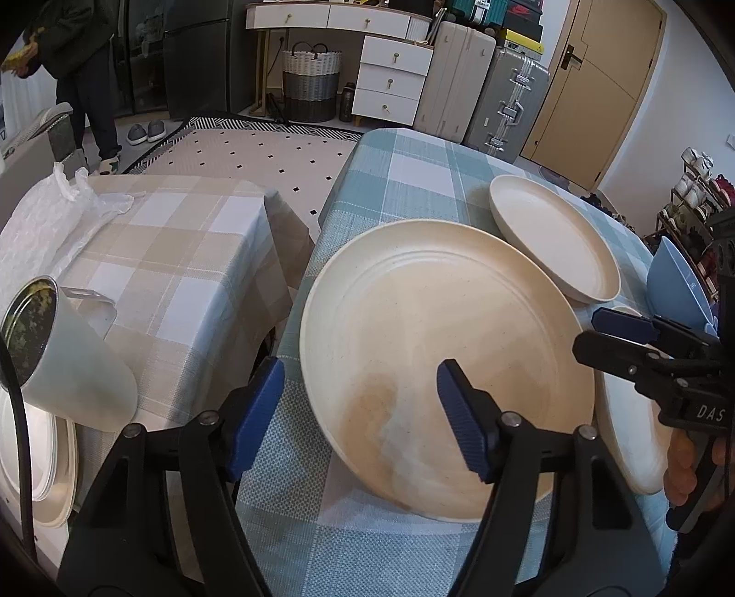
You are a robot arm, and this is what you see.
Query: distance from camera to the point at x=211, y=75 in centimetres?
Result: 138.2cm
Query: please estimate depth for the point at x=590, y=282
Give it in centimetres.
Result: 27.5cm
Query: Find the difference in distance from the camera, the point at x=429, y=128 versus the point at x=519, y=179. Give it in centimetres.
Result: 139.0cm
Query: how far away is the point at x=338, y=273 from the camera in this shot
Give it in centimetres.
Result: 18.9cm
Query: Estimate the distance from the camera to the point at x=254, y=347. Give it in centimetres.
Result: 48.2cm
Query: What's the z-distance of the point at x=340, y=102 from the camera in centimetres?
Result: 179.1cm
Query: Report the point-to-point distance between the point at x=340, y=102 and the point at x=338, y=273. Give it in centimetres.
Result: 213.5cm
